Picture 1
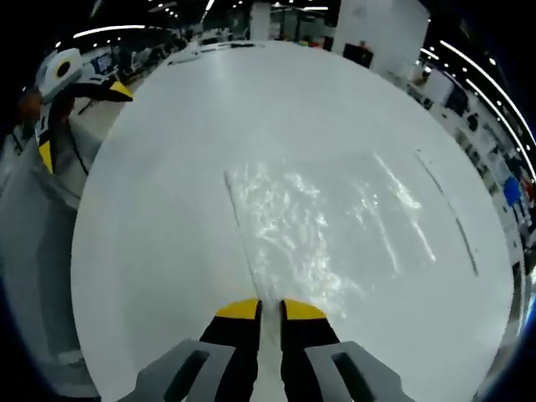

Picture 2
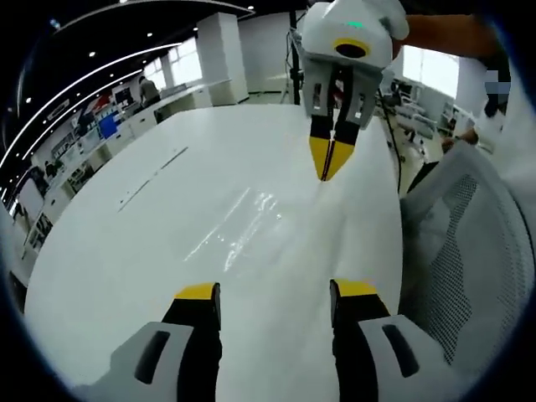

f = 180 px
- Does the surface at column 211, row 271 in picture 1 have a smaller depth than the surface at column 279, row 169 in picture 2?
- yes
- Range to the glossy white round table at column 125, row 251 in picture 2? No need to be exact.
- roughly 0.24 m
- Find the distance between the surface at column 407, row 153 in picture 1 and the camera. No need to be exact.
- roughly 0.26 m
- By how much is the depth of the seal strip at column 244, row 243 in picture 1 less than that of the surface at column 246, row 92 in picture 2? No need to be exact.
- 3.65 m
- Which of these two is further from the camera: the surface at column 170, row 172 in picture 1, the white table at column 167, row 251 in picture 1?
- the surface at column 170, row 172 in picture 1
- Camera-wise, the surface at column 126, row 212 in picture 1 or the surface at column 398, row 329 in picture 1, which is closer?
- the surface at column 398, row 329 in picture 1
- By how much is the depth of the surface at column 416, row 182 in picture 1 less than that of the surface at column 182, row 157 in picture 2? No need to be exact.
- 0.24 m
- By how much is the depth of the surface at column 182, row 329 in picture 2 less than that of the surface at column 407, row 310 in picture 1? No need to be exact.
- 0.06 m
